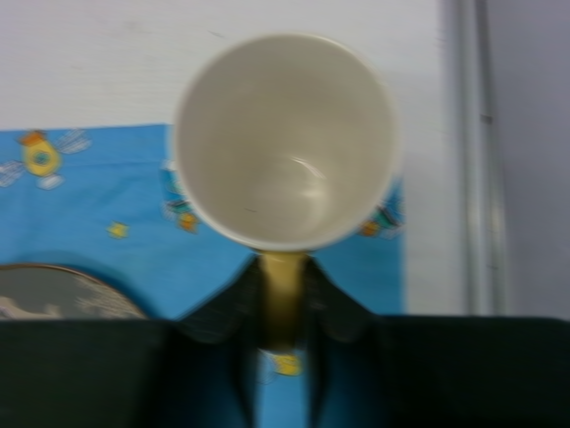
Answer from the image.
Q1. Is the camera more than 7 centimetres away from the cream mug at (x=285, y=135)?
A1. yes

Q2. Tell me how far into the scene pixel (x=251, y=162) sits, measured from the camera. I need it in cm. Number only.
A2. 16.3

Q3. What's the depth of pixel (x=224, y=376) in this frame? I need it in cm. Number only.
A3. 5.2

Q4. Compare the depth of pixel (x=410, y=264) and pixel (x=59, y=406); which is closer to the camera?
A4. pixel (x=59, y=406)

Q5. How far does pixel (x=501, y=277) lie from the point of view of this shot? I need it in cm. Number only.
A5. 29.1

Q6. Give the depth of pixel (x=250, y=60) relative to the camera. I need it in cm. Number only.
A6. 12.6

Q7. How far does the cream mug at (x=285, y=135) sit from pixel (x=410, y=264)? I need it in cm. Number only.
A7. 15.6

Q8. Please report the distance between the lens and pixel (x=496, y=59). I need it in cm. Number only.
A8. 30.7

